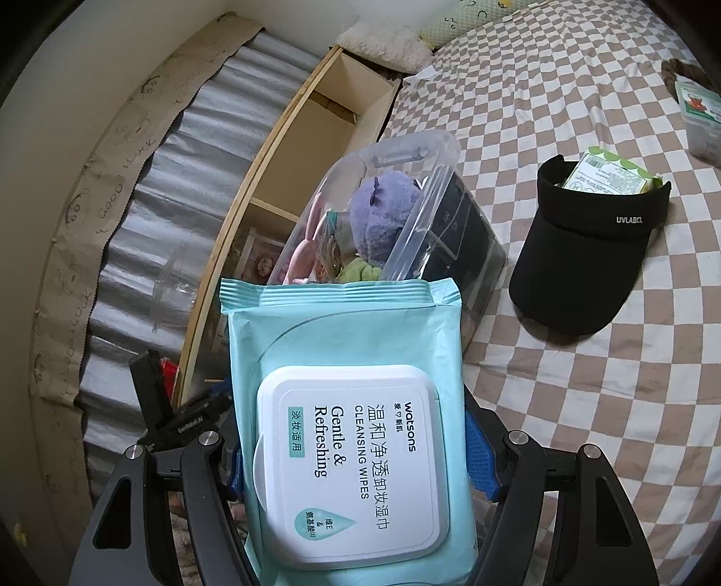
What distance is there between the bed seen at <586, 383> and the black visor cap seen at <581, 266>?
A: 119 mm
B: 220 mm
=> A
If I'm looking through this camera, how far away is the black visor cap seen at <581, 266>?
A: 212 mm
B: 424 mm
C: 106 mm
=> A
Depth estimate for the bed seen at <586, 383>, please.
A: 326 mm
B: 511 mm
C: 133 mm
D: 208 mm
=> D
